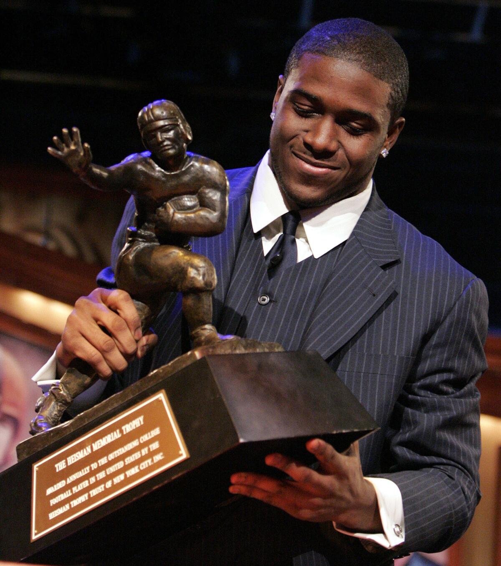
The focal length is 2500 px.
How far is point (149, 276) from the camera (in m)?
2.621
